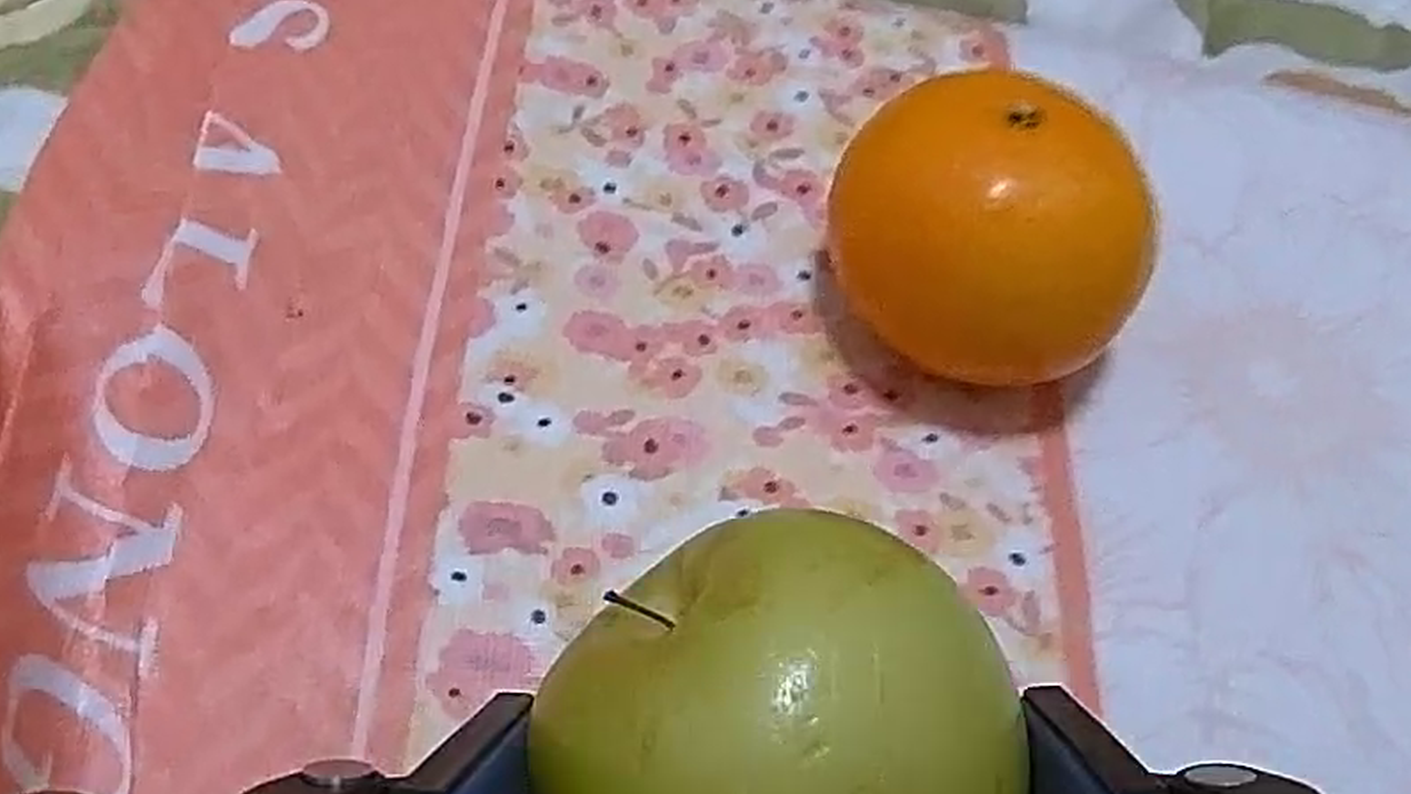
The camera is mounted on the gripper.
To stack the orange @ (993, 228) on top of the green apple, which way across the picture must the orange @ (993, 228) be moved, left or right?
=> Left.
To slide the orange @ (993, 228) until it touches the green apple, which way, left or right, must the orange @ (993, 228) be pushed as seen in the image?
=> Left.
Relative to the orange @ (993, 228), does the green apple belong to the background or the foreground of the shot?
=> The foreground.
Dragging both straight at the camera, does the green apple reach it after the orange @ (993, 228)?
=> No.
